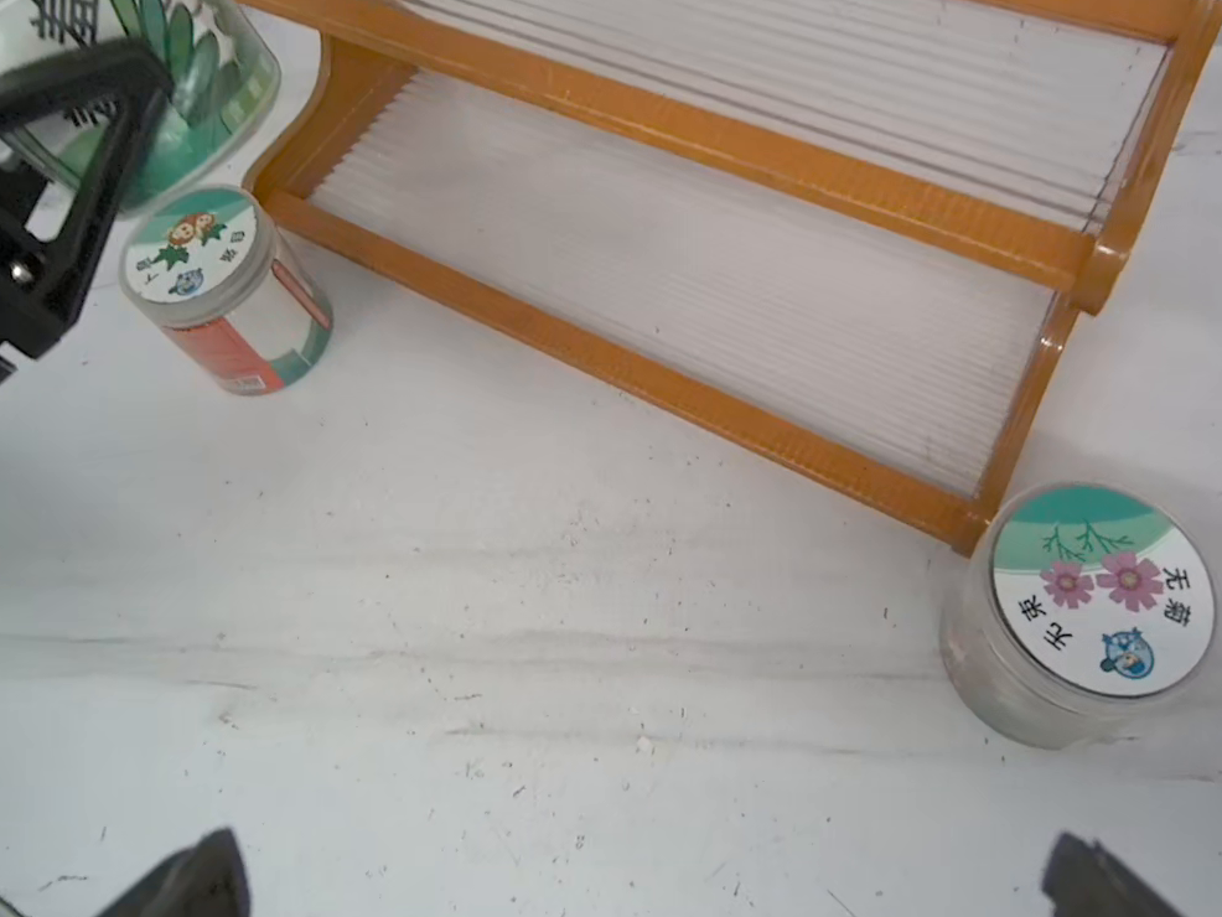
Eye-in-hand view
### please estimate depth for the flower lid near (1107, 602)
30.5cm

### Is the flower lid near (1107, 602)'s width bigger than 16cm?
no

